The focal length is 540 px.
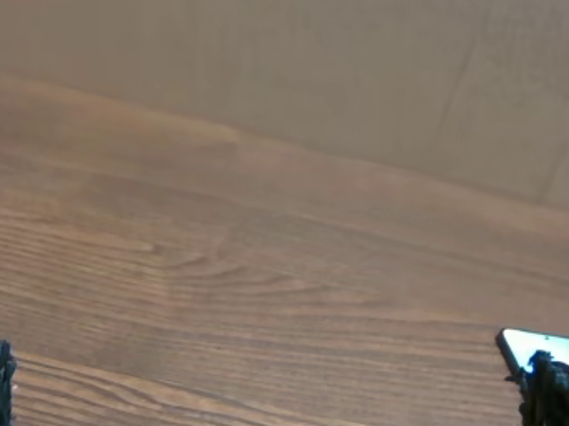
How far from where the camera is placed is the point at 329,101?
1.970 feet

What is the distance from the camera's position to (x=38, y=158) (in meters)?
0.465

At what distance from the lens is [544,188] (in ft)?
2.088

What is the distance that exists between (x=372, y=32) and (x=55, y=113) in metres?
0.340

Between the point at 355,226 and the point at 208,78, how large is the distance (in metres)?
0.243

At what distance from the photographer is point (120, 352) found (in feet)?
1.022

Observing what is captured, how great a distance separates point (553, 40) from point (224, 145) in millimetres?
361

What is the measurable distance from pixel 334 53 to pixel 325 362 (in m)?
0.353

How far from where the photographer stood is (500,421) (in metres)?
0.336

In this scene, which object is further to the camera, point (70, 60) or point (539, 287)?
point (70, 60)

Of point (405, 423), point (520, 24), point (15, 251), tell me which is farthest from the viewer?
point (520, 24)

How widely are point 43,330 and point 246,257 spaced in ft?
0.511

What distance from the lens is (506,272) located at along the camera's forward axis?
48.8 cm

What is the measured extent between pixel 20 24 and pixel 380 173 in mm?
430

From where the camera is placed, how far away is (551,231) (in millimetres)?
584

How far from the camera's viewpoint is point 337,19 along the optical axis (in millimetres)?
558

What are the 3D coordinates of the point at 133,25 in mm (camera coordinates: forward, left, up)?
(571, 163, 203)

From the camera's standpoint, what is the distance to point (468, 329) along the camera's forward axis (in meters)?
0.407

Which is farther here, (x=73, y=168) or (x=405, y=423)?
(x=73, y=168)

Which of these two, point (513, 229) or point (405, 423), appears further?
point (513, 229)

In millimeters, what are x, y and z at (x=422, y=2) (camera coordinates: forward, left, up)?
(546, -141, 216)

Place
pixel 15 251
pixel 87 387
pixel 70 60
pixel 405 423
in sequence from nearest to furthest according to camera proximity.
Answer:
pixel 87 387 < pixel 405 423 < pixel 15 251 < pixel 70 60

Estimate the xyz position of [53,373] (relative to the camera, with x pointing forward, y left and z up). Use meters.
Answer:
(0.288, 0.123, -0.086)
